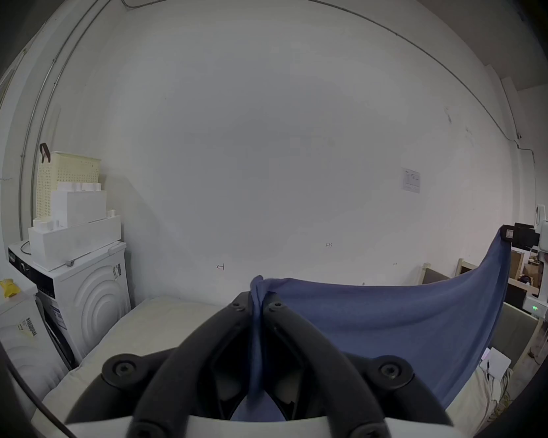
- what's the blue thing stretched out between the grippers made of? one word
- fabric
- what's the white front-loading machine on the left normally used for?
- washing or drying clothes
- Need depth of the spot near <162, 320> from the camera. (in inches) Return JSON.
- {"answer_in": 29.8}
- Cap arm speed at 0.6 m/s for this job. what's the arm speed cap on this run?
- The arm speed cap is 0.6 m/s.
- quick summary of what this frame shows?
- Black robot arms in front of a pale padded surface, with a blue cloth stretched out to the right, white machines on the left and a plain white wall behind.
